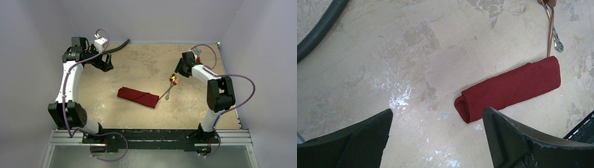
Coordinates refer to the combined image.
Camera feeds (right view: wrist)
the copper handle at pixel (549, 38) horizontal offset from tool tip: right: 0.295 m
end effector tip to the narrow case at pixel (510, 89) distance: 0.279 m
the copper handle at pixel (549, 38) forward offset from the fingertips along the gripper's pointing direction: 0.298 m
